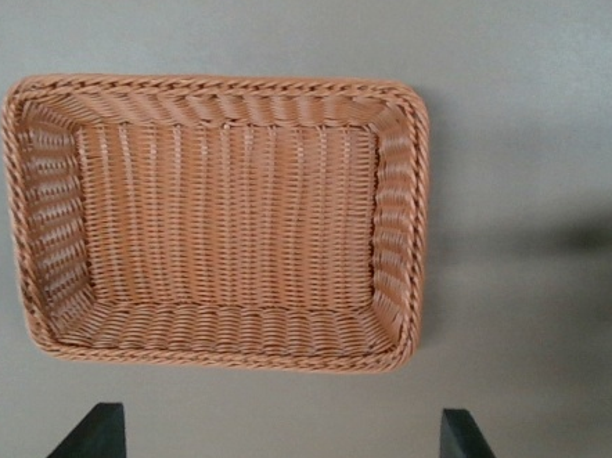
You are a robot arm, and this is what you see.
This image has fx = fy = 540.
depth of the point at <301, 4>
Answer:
46.2 cm
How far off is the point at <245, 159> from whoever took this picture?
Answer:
49.0 cm
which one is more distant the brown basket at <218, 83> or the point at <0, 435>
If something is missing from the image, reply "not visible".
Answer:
the point at <0, 435>
